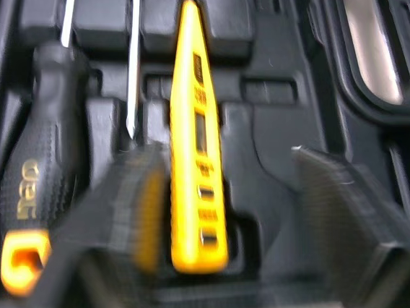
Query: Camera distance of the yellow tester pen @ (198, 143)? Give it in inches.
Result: about 4.2 in
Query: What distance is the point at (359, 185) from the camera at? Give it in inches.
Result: about 2.7 in
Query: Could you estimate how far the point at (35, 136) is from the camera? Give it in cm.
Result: about 9.7 cm
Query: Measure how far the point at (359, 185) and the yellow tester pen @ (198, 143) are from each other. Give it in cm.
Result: about 5.7 cm
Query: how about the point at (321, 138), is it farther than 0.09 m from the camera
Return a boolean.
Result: true
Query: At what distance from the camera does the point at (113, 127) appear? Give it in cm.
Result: about 10.9 cm
